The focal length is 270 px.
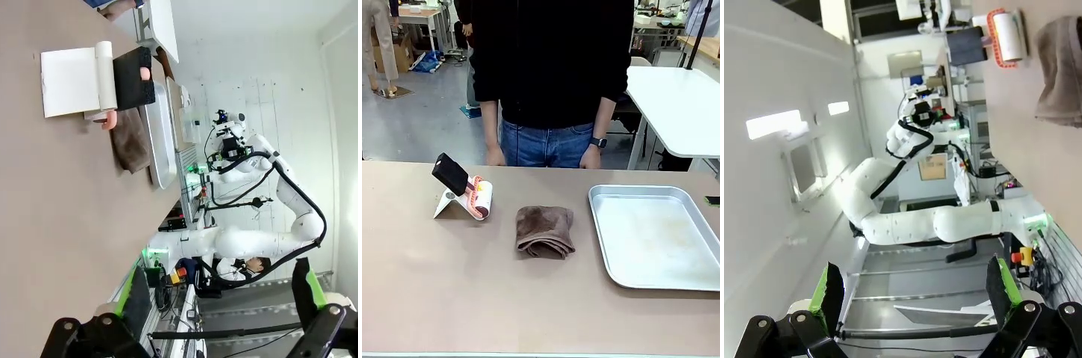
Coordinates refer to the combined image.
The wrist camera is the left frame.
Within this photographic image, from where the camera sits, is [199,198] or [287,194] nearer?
[287,194]

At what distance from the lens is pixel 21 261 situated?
278 millimetres

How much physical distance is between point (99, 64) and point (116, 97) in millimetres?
58

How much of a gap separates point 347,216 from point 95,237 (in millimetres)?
3795

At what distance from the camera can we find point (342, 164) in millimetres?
3317

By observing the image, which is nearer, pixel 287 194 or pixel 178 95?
pixel 287 194

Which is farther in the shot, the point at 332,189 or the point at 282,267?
the point at 282,267

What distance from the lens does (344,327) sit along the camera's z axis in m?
0.077

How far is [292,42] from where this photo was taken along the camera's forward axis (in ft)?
10.841

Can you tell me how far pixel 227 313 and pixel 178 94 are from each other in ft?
10.087

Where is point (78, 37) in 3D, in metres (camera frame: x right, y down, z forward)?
(-0.198, -0.273, 0.452)

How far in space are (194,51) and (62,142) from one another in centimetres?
372.6

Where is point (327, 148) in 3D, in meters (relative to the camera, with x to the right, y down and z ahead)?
(2.121, -0.444, 3.482)

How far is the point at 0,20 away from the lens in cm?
25.1

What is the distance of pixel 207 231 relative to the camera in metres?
1.088

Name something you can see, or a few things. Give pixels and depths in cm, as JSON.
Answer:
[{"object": "roller", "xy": [101, 78], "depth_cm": 37.5}, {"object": "table", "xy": [18, 209], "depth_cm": 29.1}]

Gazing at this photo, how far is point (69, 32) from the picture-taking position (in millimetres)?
421

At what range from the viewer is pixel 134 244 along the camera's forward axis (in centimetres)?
63.3
